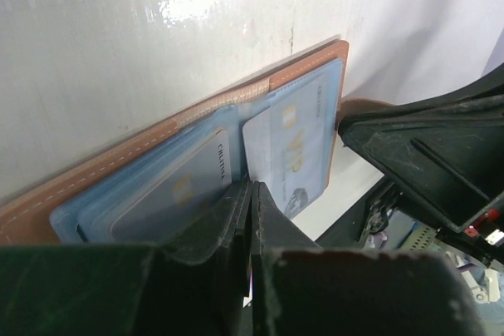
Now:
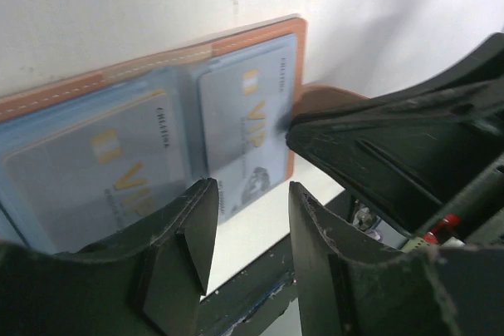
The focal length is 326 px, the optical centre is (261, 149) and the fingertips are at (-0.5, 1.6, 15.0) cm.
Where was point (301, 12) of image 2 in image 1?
[343, 33]
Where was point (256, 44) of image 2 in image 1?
[307, 73]
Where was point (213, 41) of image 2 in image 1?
[270, 73]
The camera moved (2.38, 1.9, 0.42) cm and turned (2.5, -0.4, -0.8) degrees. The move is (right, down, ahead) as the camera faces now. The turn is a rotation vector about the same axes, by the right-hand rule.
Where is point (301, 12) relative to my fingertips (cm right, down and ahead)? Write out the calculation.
Same point in image 1: (343, 33)
Lens distortion: small
Without the rotation = (343, 33) rotated by (-2.5, 0.4, 0.8) degrees = (346, 50)
Shift in x = 346 - 301 = 45 px
Pixels from centre = 346 - 261 = 85 px
Depth = (focal length * move right - pixels from centre * move ahead) / shift = (326 * 2.38 - 85 * 0.42) / 45 = (775.88 - 35.7) / 45 = 740.18 / 45 = 16.4 cm
Right of the camera = (x - centre x) * depth / focal length = (301 - 261) * 16.4 / 326 = 2.0 cm
Down from the camera = (y - centre y) * depth / focal length = (12 - 149) * 16.4 / 326 = -6.9 cm
From the fingertips = (right, down, depth) - fingertips = (2.0, -6.9, 16.4) - (-0.5, 1.6, 15.0) = (2.5, -8.5, 1.4) cm
Between the fingers? no
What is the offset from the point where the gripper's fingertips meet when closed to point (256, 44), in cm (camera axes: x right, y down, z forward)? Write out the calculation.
Same point in image 1: (307, 73)
Lens distortion: small
Without the rotation = (307, 73) rotated by (-2.5, 0.4, 0.8) degrees = (310, 88)
Shift in x = 310 - 256 = 54 px
Pixels from centre = 310 - 261 = 49 px
Depth = (focal length * move right - pixels from centre * move ahead) / shift = (326 * 2.38 - 49 * 0.42) / 54 = (775.88 - 20.58) / 54 = 755.3 / 54 = 14.0 cm
Right of the camera = (x - centre x) * depth / focal length = (256 - 261) * 14.0 / 326 = -0.2 cm
Down from the camera = (y - centre y) * depth / focal length = (44 - 149) * 14.0 / 326 = -4.5 cm
From the fingertips = (right, down, depth) - fingertips = (-0.2, -4.5, 14.0) - (-0.5, 1.6, 15.0) = (0.3, -6.1, -1.0) cm
Between the fingers? no
